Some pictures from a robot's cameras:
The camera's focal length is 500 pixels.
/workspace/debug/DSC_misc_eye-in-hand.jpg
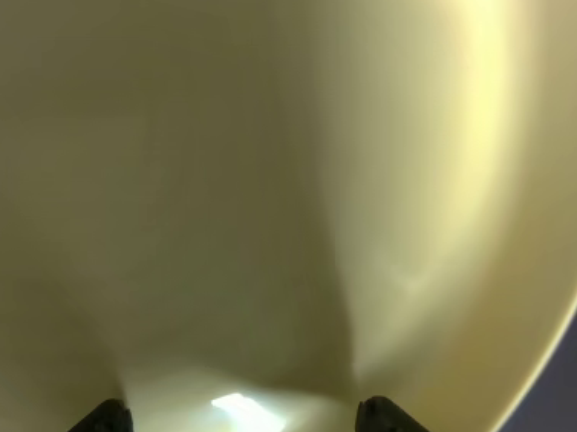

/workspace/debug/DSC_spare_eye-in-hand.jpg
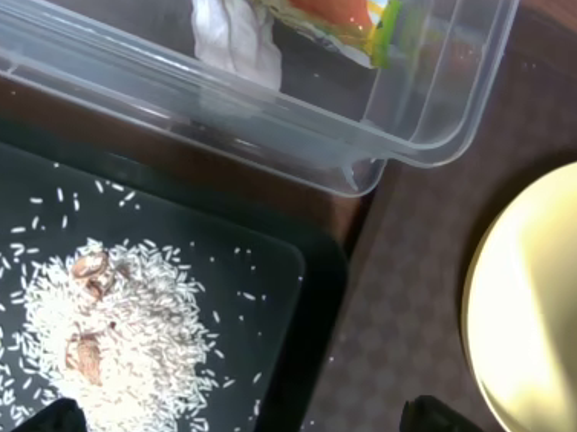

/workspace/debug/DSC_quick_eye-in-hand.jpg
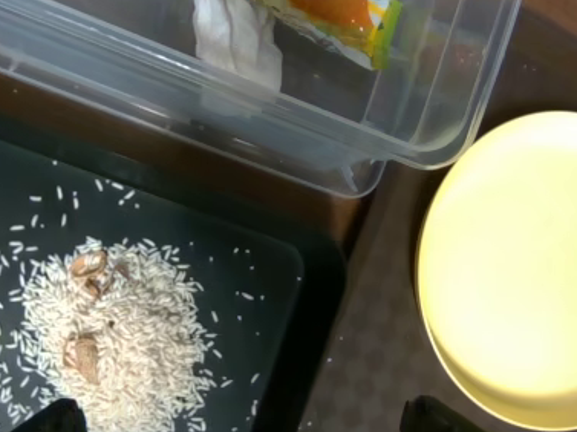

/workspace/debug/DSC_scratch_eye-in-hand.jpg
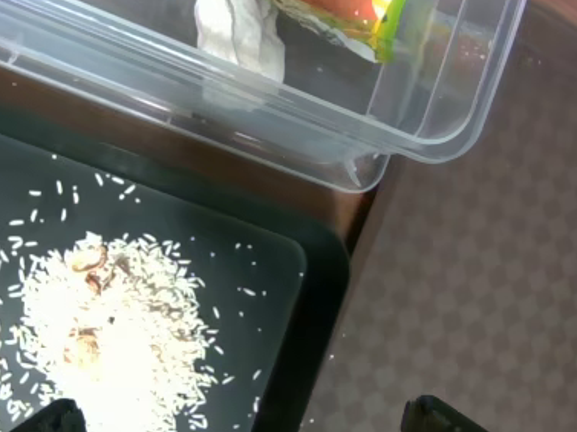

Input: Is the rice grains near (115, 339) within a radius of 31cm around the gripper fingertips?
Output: yes
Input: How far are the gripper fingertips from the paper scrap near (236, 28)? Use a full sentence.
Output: The paper scrap near (236, 28) lies roughly 19.8cm from the fingertips.
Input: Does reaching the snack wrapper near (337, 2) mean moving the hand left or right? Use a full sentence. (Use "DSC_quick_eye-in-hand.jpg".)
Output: Measured against the claw, the snack wrapper near (337, 2) lies right.
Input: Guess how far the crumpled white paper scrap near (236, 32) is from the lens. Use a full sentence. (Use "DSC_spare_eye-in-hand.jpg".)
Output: The camera is separated from the crumpled white paper scrap near (236, 32) by 24.0cm.
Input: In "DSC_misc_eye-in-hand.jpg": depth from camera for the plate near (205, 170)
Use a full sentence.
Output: Looking through the camera, the plate near (205, 170) is about 8.8cm away.
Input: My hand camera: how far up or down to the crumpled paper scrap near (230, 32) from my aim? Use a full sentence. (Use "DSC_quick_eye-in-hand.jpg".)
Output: On the wrist cam picture, the crumpled paper scrap near (230, 32) is away from where the fingers aim, vertically, by 6.0cm up.
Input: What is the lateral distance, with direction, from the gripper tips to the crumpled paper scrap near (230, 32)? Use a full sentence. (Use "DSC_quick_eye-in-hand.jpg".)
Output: With respect to the gripper tips, the lateral displacement of the crumpled paper scrap near (230, 32) is 0.5cm to the left.
